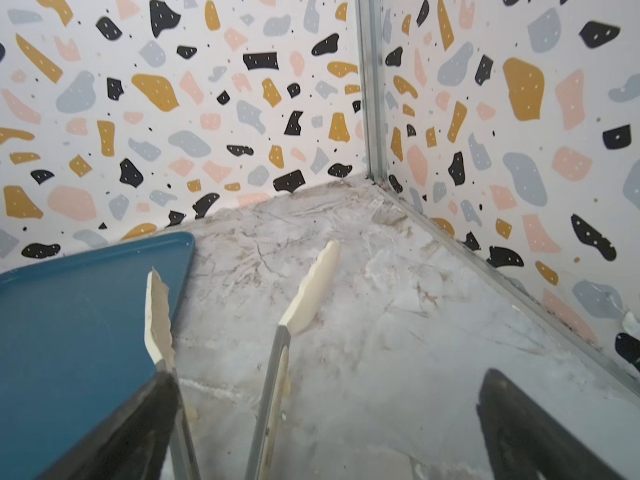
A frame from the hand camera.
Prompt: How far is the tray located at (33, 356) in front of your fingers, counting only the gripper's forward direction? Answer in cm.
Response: 14.2 cm

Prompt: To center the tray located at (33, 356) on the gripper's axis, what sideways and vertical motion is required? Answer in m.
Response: 0.271 m to the left / 0.158 m down

